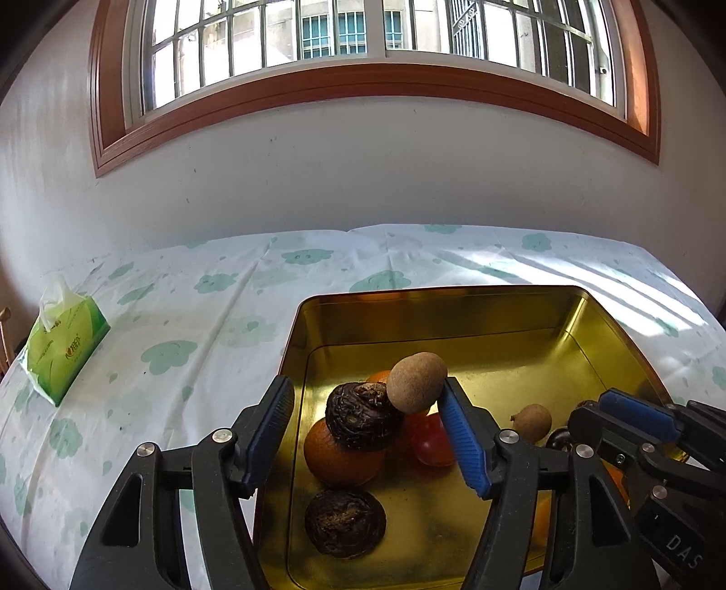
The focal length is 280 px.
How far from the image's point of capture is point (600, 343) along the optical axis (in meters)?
0.17

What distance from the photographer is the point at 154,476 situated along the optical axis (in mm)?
50

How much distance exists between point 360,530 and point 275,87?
0.59 meters

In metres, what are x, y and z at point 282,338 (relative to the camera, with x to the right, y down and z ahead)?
(-0.071, 0.026, 0.230)

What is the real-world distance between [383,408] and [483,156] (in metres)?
0.52

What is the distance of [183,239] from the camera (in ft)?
1.84

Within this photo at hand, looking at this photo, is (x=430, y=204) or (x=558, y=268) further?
(x=430, y=204)

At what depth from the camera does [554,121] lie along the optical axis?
37.3cm

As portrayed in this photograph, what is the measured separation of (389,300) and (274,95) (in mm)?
465

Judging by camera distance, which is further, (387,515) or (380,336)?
(380,336)

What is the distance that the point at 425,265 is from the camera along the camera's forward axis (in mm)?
319

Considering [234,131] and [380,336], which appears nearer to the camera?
[380,336]

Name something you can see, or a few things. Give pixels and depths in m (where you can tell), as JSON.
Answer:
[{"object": "green tissue pack", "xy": [64, 345]}, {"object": "dark wrinkled fruit", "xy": [363, 422], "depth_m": 0.110}, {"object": "round tan fruit", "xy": [418, 382], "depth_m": 0.102}, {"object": "red tomato", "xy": [434, 440], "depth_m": 0.127}, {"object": "gold metal tray", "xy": [454, 313], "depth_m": 0.203}]

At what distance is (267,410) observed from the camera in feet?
0.29

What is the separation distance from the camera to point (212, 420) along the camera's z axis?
163mm

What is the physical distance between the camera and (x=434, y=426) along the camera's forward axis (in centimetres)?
13.0

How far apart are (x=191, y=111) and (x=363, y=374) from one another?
1.972ft

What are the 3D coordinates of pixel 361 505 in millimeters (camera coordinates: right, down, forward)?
(-1, 88, 102)
